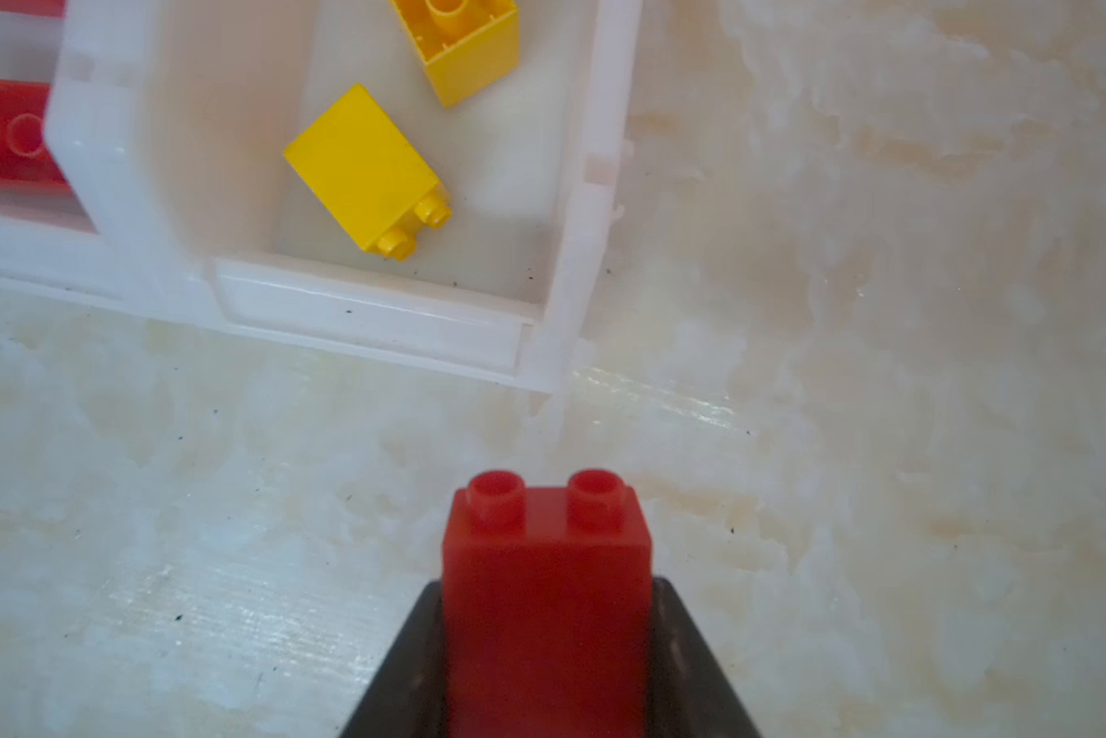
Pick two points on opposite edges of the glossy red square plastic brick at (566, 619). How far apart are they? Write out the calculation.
Real size ~ 3.0 cm
Opposite edges: (445, 622), (649, 617)
Size in pixels = sqrt((649 - 445)**2 + (622 - 617)**2) = 204 px
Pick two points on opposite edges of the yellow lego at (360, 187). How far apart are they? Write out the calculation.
Real size ~ 3.1 cm
Opposite edges: (331, 213), (410, 146)
Size in pixels = sqrt((410 - 331)**2 + (213 - 146)**2) = 104 px
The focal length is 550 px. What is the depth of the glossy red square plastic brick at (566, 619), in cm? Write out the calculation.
Depth = focal length * real size / size in pixels = 550 * 3.0 / 204 = 8.1 cm
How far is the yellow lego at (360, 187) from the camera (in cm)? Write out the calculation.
Depth = focal length * real size / size in pixels = 550 * 3.1 / 104 = 16.4 cm
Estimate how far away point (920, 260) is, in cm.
21.0
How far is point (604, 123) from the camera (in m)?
0.13
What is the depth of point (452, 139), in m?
0.20
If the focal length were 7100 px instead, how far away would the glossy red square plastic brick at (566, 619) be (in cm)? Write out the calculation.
Depth = focal length * real size / size in pixels = 7100 * 3.0 / 204 = 104.4 cm
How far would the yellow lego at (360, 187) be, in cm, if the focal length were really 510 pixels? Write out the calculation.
Depth = focal length * real size / size in pixels = 510 * 3.1 / 104 = 15.2 cm
